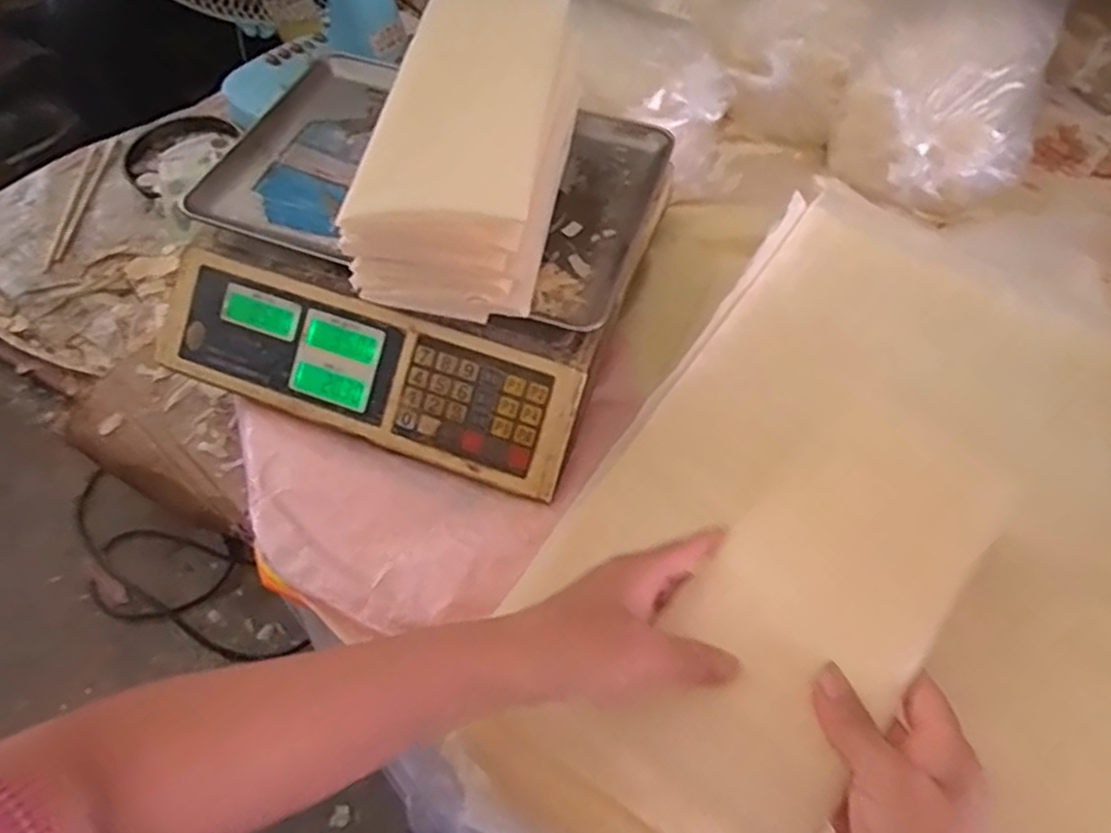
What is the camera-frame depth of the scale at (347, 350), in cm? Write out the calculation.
Opposite edges: (182, 196), (598, 348)
Actual size across the line of sight ≈ 36.6 cm
Size in the image = √((598 - 182)² + (348 - 196)²) = 443 px
Focal length ≈ 750 px
Depth = focal length × actual size / size in the image = 750 × 36.6 / 443 = 62.0 cm
